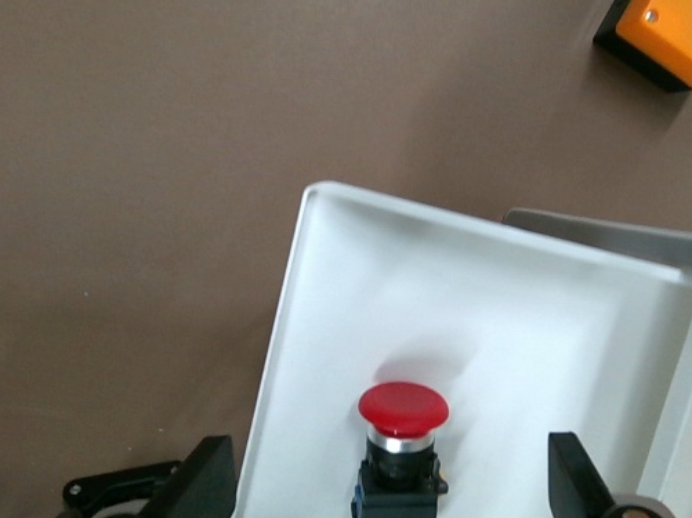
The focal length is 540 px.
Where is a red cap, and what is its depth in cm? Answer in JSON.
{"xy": [402, 409], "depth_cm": 21.9}
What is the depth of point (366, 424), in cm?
23.6
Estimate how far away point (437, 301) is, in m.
0.230
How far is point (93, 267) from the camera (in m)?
0.355
